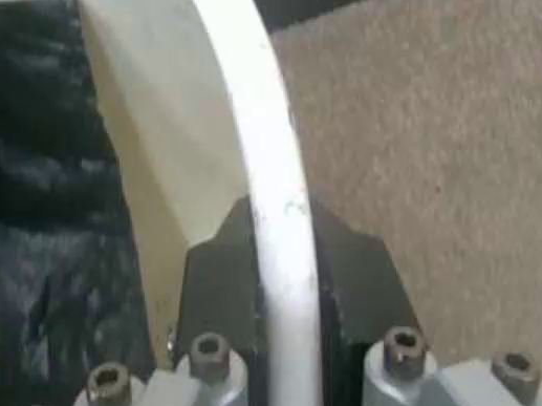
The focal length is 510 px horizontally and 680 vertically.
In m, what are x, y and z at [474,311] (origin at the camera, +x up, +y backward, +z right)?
(-0.060, -0.382, 0.148)

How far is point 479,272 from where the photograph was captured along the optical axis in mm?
388

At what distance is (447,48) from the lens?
433mm

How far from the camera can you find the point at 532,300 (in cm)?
37.7

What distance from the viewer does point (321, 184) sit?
0.426 meters

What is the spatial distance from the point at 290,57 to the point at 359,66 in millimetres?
60

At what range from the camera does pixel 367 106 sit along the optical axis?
43.4 centimetres

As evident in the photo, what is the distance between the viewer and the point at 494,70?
0.421 metres

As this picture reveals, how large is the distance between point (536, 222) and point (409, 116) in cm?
11.1

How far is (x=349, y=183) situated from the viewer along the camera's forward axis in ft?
1.384

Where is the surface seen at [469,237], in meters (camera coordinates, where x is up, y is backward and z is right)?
(-0.020, -0.395, 0.149)

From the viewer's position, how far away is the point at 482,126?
412 millimetres

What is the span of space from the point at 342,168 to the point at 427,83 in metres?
0.087

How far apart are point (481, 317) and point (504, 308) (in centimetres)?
1.7

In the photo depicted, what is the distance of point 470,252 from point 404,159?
0.240 ft

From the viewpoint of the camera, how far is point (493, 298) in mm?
382

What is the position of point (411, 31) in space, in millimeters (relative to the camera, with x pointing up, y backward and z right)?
(108, -442, 117)
